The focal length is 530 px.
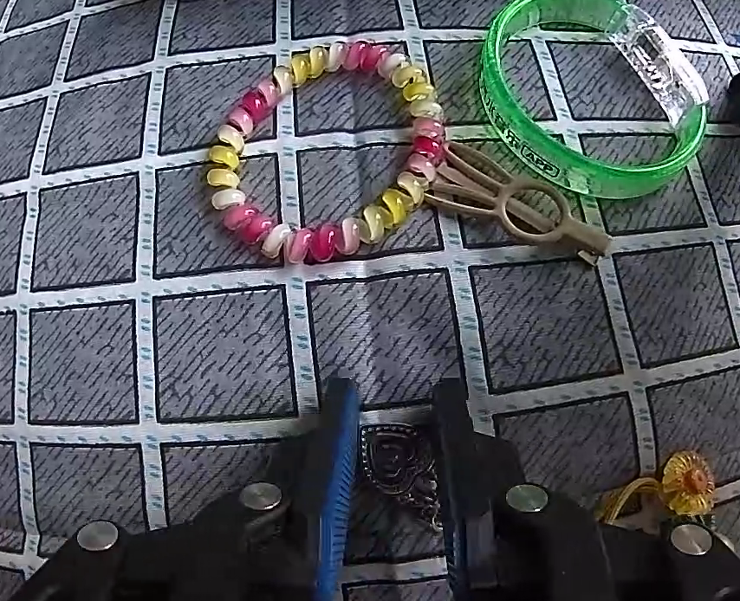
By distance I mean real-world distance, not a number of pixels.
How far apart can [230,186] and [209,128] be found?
0.026 metres

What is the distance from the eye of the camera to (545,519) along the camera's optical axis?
0.245 ft

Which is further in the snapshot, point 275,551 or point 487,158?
point 487,158

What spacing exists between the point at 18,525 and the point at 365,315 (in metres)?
0.121

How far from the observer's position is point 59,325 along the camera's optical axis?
137 mm

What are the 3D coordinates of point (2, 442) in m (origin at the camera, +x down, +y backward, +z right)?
(0.044, -0.128, -0.110)

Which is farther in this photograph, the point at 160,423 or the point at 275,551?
the point at 160,423

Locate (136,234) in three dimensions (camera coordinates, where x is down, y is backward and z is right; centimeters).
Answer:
(-1.8, -14.4, -6.8)

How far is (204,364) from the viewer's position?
5.29 inches

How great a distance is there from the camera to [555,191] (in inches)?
5.47

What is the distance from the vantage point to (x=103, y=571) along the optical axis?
64mm

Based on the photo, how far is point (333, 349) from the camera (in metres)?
0.134

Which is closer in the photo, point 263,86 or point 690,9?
point 263,86

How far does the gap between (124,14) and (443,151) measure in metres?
0.135

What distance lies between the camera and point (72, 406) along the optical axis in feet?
0.432

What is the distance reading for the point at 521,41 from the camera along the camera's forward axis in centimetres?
16.1

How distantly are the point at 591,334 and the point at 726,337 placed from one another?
0.047 metres

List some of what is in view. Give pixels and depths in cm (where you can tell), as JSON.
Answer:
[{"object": "yellow flower ornament", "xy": [686, 481], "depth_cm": 11.8}, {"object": "green bangle", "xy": [491, 81]}, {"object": "dark filigree ornament", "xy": [395, 466], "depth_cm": 12.7}, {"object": "beige clip", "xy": [512, 199], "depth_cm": 14.2}]
